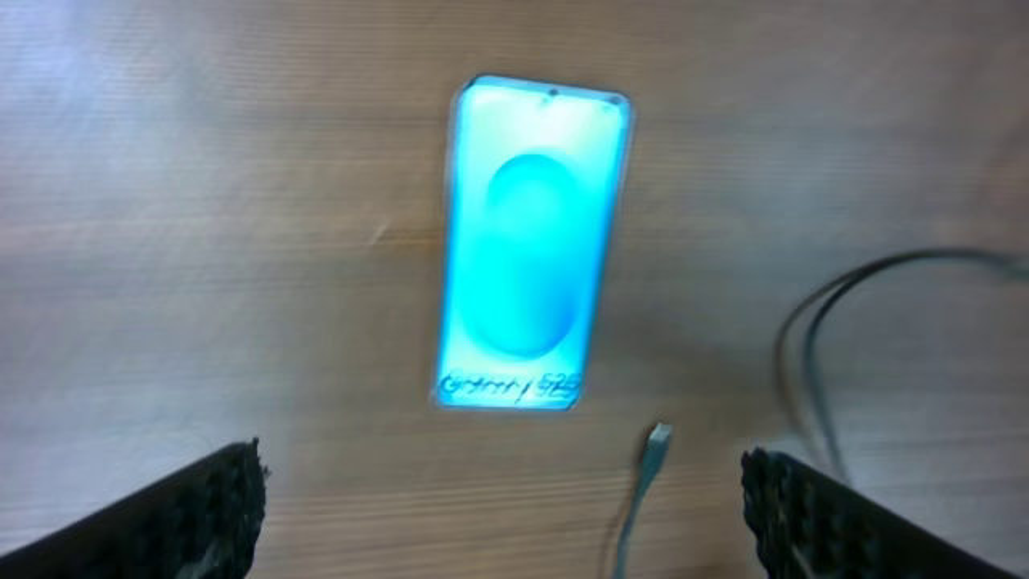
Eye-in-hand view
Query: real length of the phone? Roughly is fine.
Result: It's 15 centimetres long.
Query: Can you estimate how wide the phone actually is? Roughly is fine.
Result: Approximately 7 centimetres.
